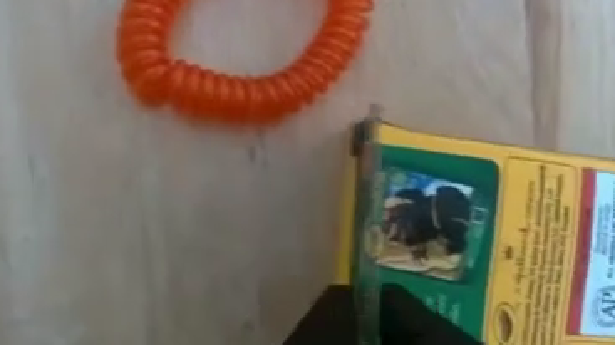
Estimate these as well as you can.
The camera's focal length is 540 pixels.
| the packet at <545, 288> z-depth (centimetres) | 11.8 |
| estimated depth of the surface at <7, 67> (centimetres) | 10.7 |
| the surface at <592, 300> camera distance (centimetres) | 12.2 |
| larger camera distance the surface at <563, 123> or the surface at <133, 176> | surface at <563, 123> |
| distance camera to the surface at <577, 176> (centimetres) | 12.2 |
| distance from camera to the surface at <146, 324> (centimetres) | 11.0 |
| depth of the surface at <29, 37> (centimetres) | 10.9 |
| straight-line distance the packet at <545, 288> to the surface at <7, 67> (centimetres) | 12.1 |
